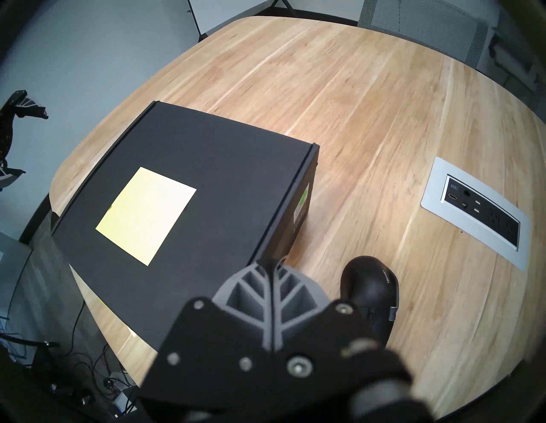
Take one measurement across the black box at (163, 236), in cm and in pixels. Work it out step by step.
True span ≈ 21.2 cm
Edges: (102, 301), (265, 130)
Apparent span = √((265 - 102)² + (301 - 130)²) = 236 px
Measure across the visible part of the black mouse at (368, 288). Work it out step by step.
True span ≈ 8.7 cm
Edges: (348, 263), (394, 319)
Apparent span = √((394 - 348)² + (319 - 263)²) = 72 px
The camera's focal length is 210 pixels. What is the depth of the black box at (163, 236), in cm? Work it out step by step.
Distance from the camera = focal length · true span / apparent span = 210 · 21.2 / 236 = 18.9 cm
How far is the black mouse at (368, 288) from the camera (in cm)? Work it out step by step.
Distance from the camera = focal length · true span / apparent span = 210 · 8.7 / 72 = 25.4 cm
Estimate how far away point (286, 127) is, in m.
0.409
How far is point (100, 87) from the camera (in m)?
1.329
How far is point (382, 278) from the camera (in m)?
0.238
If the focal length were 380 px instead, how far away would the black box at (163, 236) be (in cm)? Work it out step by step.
Distance from the camera = focal length · true span / apparent span = 380 · 21.2 / 236 = 34.1 cm
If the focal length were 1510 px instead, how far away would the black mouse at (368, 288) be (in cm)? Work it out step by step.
Distance from the camera = focal length · true span / apparent span = 1510 · 8.7 / 72 = 182.5 cm
